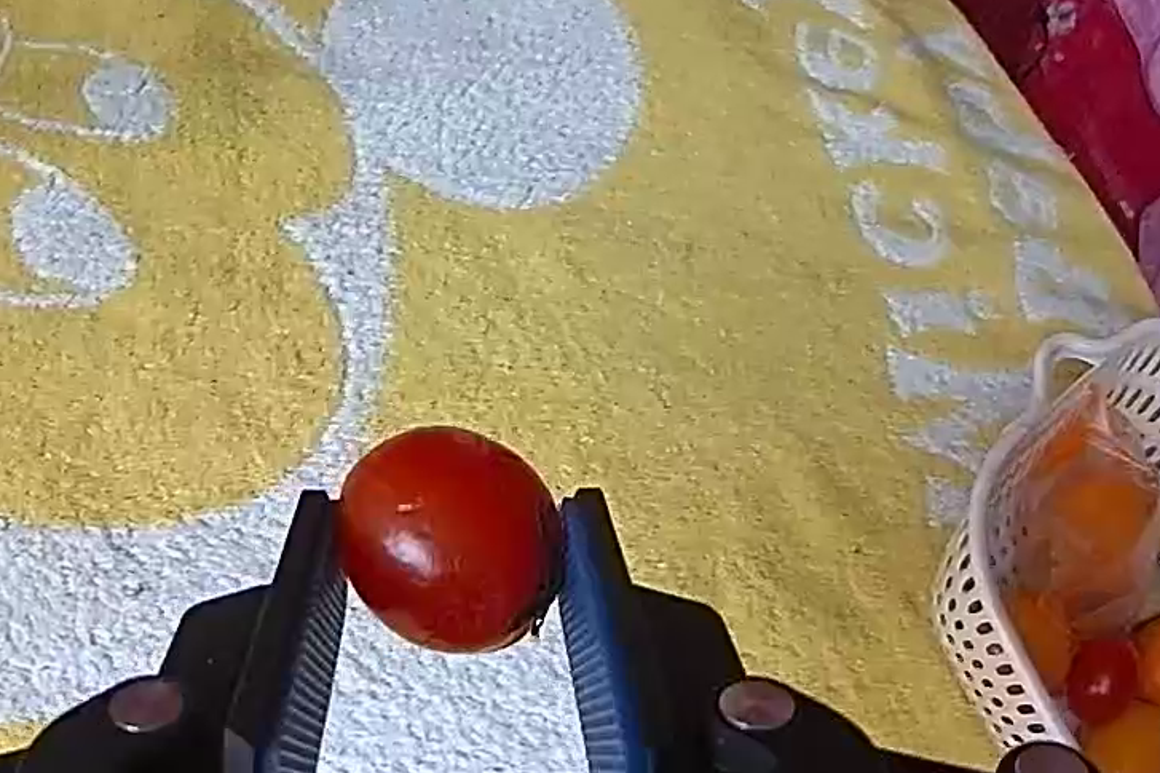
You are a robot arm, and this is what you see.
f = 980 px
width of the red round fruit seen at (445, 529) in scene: 2.6 cm.
